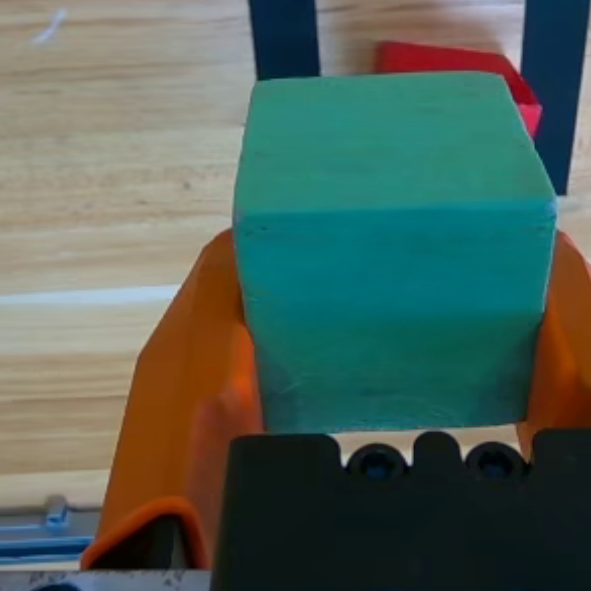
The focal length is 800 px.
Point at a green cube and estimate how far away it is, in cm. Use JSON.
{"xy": [394, 241], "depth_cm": 10.3}
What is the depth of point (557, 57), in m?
0.245
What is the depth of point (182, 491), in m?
0.087
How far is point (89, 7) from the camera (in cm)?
23.1
